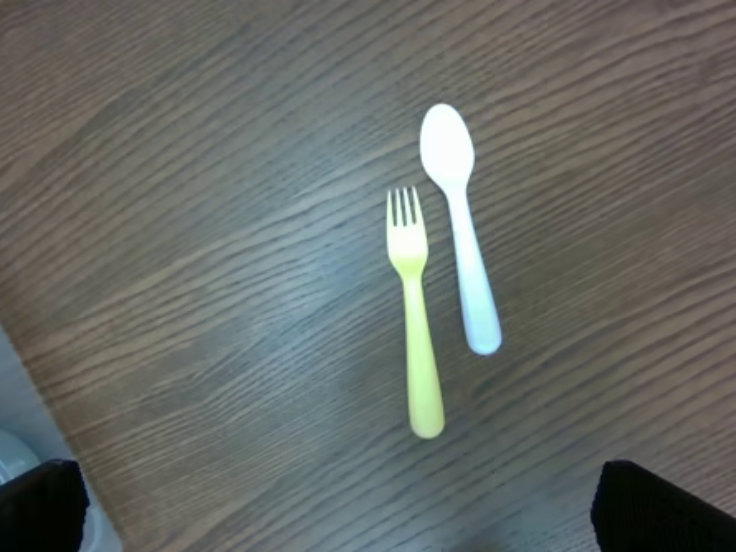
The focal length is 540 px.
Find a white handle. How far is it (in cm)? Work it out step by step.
Position in the image: (477, 298)
Endpoints: (455, 191), (487, 354)
Size in the image = √((487 − 455)² + (354 − 191)²) = 166 px
True size ≈ 10.6 cm
Depth = focal length × true size ÷ size in the image = 540 × 10.6 ÷ 166 = 34.5 cm
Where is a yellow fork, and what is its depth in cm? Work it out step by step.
Position in the image: (407, 237)
Endpoints: (400, 189), (431, 436)
Size in the image = √((431 − 400)² + (436 − 189)²) = 249 px
True size ≈ 16.3 cm
Depth = focal length × true size ÷ size in the image = 540 × 16.3 ÷ 249 = 35.3 cm
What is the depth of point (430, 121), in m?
0.34
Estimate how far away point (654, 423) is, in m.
0.34
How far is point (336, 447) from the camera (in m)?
0.36
